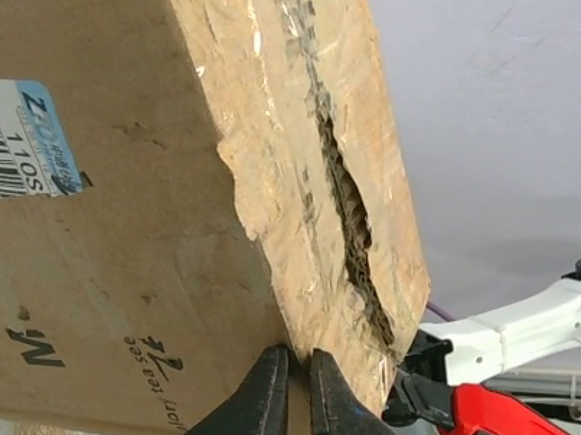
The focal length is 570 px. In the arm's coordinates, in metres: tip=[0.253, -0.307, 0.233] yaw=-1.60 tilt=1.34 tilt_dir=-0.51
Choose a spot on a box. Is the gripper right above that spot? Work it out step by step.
Box: pixel (211, 71)
Going straight down, the gripper lands at: (156, 361)
Gap right in the image ≈ -0.053 m, after correcting for the viewing angle (in raw pixels, the point is right of the landing spot)
Gap up in the image ≈ 0.053 m
Image right, in the arm's axes = (cos(yaw), sin(yaw)) = (cos(-1.60), sin(-1.60)) = (-0.029, -1.000)
Image up, in the arm's axes = (-sin(yaw), cos(yaw)) = (1.000, -0.029)
Move = gap right * image right + gap up * image up = -0.053 * (-0.029, -1.000) + 0.053 * (1.000, -0.029) = (0.055, 0.051) m
Target = tip + move = (0.253, -0.307) + (0.055, 0.051) = (0.308, -0.256) m
Length of the move = sqrt(0.055^2 + 0.051^2) = 0.075 m
Lined up (within 0.02 m)? 0.075 >= 0.02, so no
